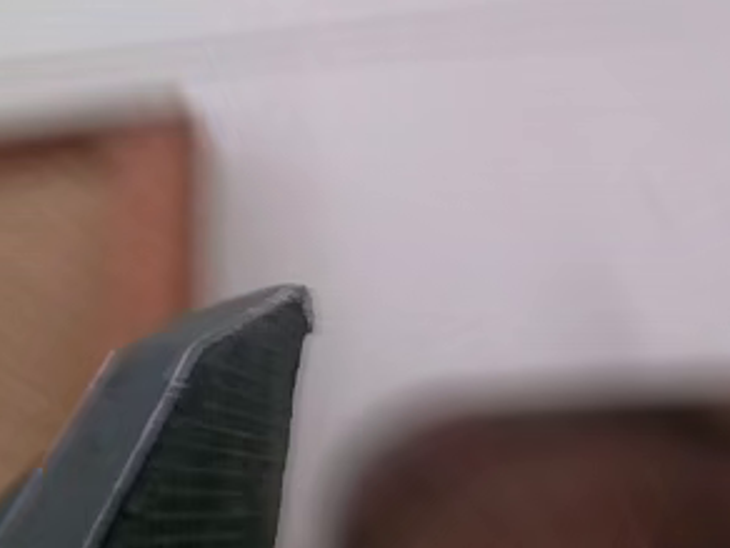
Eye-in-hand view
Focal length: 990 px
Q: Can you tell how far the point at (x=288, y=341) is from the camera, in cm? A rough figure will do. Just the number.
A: 10
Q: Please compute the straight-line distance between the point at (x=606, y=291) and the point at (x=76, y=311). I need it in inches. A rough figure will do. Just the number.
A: 4
